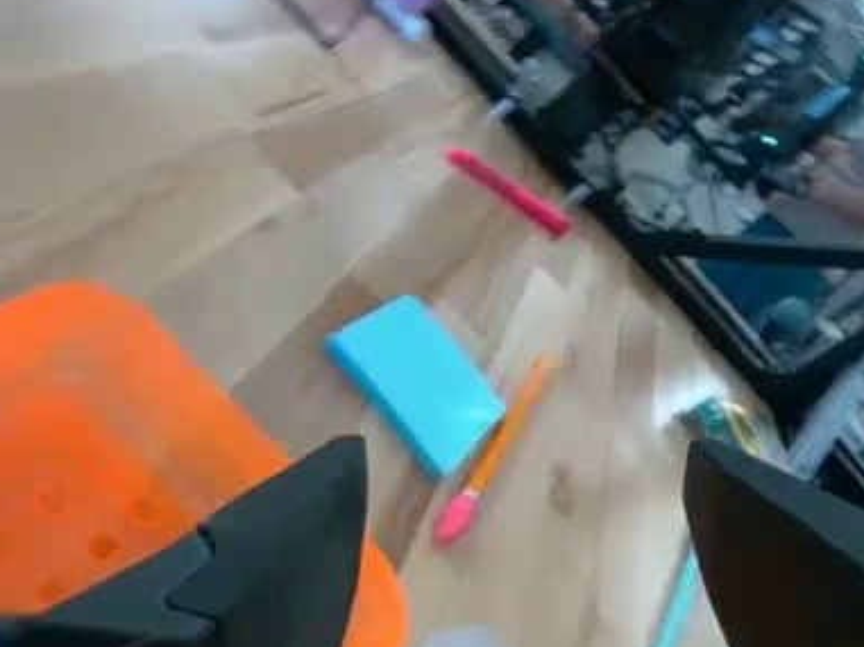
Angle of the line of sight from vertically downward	60°
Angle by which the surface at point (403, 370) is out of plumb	89°
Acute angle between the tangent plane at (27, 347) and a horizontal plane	65°
